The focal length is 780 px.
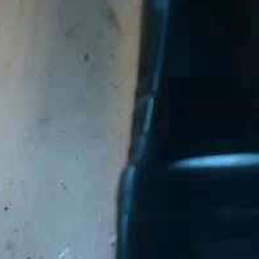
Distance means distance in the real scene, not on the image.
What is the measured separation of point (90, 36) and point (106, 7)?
0.040ft

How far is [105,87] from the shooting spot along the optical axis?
257 millimetres

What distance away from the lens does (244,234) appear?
0.09m

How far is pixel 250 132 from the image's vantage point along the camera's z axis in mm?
99

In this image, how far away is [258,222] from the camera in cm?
9.1

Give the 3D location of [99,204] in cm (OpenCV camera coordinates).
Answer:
(-0.9, 2.3, 24.3)

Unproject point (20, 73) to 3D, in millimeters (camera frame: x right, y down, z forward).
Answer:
(-35, -18, 261)

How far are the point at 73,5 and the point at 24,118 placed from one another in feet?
0.14

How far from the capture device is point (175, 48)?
109 millimetres

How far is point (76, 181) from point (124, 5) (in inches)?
2.49

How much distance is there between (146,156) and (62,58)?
16.7 centimetres

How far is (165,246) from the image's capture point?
9.0cm

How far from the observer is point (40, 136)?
252 millimetres

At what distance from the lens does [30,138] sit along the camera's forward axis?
0.827ft

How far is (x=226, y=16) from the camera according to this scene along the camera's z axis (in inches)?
4.40

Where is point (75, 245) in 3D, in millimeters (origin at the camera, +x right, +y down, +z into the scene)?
(-17, 35, 238)

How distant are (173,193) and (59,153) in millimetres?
158
